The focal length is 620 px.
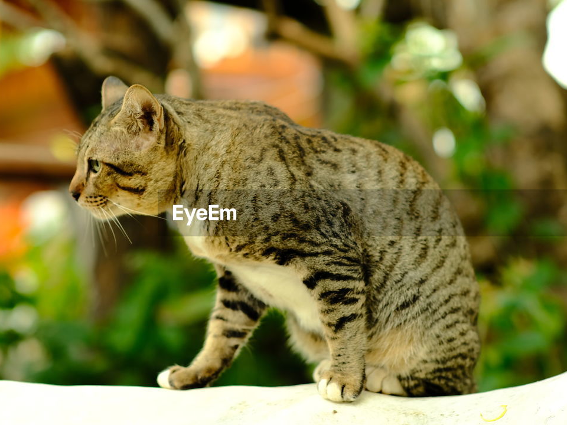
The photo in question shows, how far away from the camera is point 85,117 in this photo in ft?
13.7

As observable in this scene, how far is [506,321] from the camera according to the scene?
11.0 ft

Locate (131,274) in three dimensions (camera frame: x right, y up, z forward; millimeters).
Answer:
(-1120, -454, 4537)

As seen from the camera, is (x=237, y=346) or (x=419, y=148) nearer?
(x=237, y=346)

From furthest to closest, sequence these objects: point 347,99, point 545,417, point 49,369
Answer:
point 347,99 → point 49,369 → point 545,417

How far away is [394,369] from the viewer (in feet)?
7.04

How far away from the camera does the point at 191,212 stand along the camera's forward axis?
79.6 inches

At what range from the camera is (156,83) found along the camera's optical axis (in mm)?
4226

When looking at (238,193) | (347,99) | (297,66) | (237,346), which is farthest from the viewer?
(297,66)

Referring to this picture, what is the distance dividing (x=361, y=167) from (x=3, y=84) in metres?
6.09

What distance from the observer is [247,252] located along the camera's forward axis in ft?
6.39

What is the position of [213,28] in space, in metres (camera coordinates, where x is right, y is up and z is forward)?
(-0.88, 2.32, 7.80)

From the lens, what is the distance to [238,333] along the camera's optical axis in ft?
7.49

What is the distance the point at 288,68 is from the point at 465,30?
469 cm

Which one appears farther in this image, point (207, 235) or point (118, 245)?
point (118, 245)

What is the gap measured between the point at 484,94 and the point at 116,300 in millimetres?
3085

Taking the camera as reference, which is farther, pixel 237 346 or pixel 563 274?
pixel 563 274

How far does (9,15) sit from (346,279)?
3.07m

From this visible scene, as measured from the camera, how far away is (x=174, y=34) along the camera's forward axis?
4.12 meters

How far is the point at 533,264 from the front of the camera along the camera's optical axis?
3.94 meters

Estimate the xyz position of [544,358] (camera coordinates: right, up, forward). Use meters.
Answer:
(1.56, -0.88, 3.75)

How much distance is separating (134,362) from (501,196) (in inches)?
97.8

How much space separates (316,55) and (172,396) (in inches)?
117
